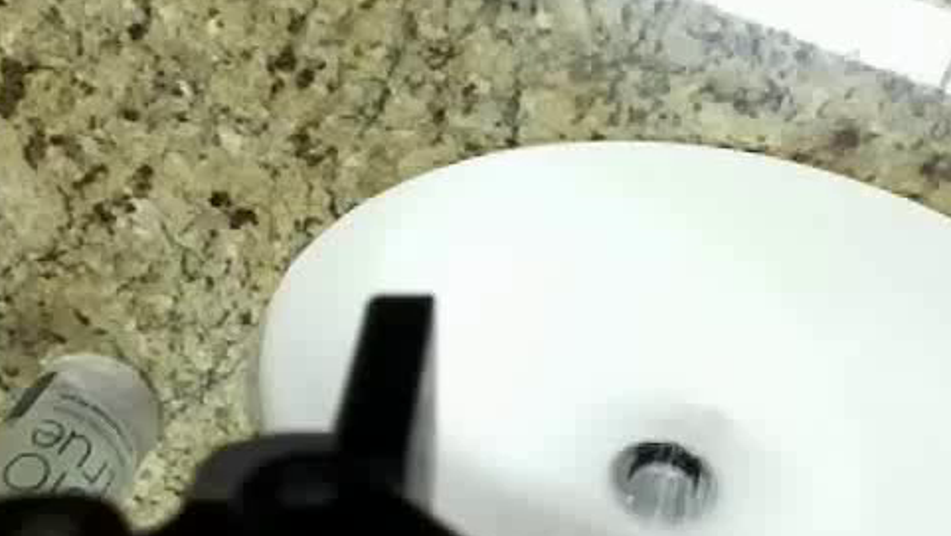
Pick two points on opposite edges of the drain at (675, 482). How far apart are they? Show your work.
Real size ~ 4.5 cm
Edge pixels: (613, 482), (714, 482)
Size in the image = 714 - 613 = 101 px
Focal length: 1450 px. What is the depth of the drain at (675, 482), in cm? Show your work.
Depth = focal length * real size / size in the image = 1450 * 4.5 / 101 = 64.6 cm
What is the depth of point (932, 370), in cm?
57.2
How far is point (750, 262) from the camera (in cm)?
56.1
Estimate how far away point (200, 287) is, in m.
0.60
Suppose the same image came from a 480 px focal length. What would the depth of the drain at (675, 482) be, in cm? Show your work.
Depth = focal length * real size / size in the image = 480 * 4.5 / 101 = 21.4 cm
